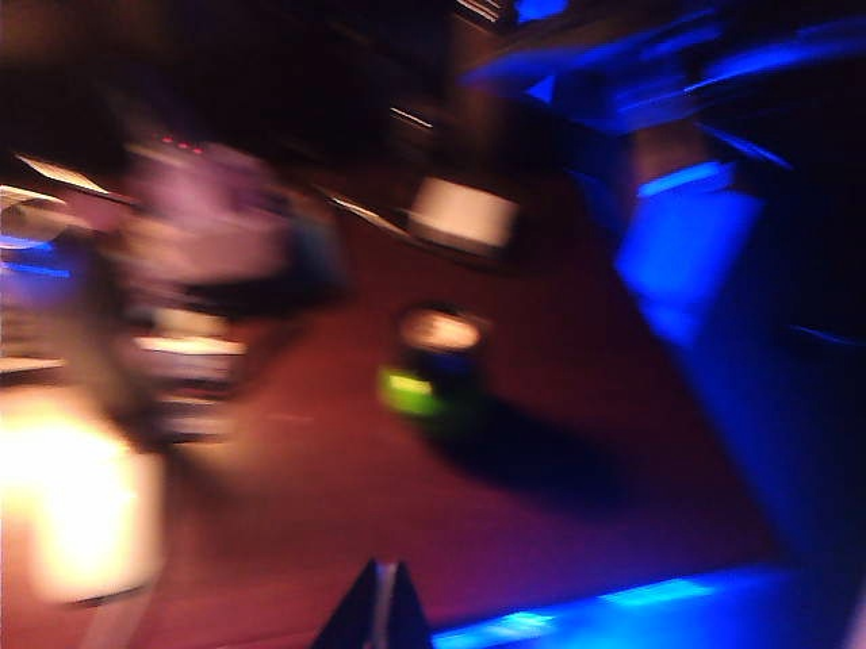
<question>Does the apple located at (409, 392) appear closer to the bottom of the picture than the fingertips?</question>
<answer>no</answer>
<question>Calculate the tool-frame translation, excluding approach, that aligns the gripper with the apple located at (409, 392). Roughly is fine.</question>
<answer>left: 2 centimeters, then down: 20 centimeters</answer>
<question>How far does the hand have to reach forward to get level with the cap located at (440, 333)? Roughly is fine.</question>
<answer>around 34 centimeters</answer>
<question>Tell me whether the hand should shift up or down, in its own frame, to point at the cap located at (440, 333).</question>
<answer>down</answer>
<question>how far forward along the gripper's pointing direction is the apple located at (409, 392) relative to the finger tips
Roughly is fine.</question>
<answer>around 34 centimeters</answer>
